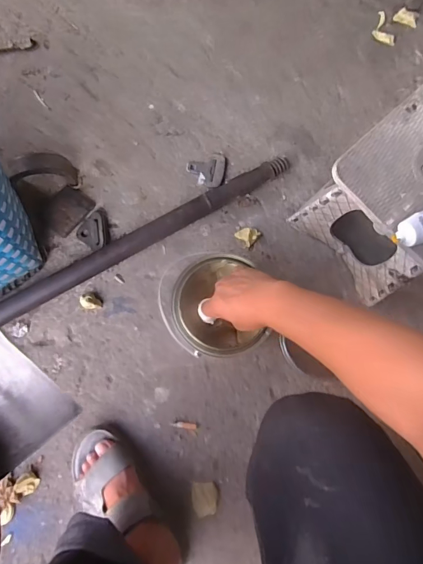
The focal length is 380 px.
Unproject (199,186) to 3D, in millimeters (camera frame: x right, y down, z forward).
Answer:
(-27, -199, 781)

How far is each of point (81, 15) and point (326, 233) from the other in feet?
2.488

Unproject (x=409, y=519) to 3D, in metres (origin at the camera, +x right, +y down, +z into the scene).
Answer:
(0.161, 0.193, 0.341)

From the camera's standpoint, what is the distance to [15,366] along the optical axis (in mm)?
220

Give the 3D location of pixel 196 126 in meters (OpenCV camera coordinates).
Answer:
(-0.033, -0.337, 0.800)

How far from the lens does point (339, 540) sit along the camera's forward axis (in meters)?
0.374

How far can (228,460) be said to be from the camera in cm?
69.7

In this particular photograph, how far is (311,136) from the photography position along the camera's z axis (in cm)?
81.4

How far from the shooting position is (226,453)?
2.295 feet

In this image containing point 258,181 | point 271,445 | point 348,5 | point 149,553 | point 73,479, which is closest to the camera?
point 271,445

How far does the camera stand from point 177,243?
75.8 centimetres

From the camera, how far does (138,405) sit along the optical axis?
0.703 meters

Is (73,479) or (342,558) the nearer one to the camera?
(342,558)

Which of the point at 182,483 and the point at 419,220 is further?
the point at 182,483

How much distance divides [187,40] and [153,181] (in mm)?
351

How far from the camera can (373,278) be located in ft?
2.294

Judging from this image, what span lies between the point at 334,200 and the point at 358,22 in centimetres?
53.6

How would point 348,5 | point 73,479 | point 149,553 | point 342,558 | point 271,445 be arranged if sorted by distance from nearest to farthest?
point 342,558
point 271,445
point 149,553
point 73,479
point 348,5

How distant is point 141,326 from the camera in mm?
735

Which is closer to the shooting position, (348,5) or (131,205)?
(131,205)

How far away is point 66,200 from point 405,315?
69.7 cm

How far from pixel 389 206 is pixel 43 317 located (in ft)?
2.059

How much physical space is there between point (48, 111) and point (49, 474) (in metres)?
0.718
